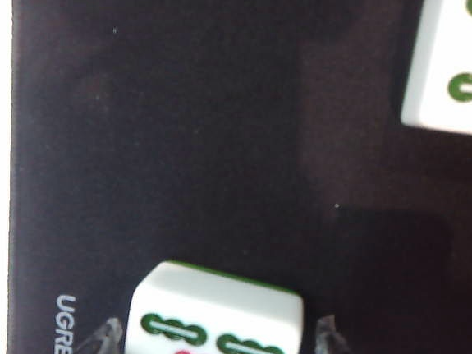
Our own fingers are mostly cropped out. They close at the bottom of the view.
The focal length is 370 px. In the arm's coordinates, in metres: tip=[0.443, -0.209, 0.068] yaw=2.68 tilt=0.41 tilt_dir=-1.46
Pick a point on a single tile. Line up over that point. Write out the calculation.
Single tile: at (215, 333)
Where the gripper would land: (214, 340)
Error right in the image ≈ 0.000 m
Error up in the image ≈ 0.004 m
Image right, in the arm's axes = (cos(yaw), sin(yaw)) = (cos(2.68), sin(2.68)) = (-0.895, 0.445)
Image up, in the arm's axes = (-sin(yaw), cos(yaw)) = (-0.445, -0.895)
Move = error right × image right + error up × image up = 0.000 × (-0.895, 0.445) + 0.004 × (-0.445, -0.895) = (-0.002, -0.004) m
Goal = tip + move = (0.443, -0.209) + (-0.002, -0.004) = (0.441, -0.213) m
Distance to move = √((-0.002)² + (-0.004)²) = 0.004 m
Lined up before moving (within 0.02 m)? 0.004 < 0.02, so yes
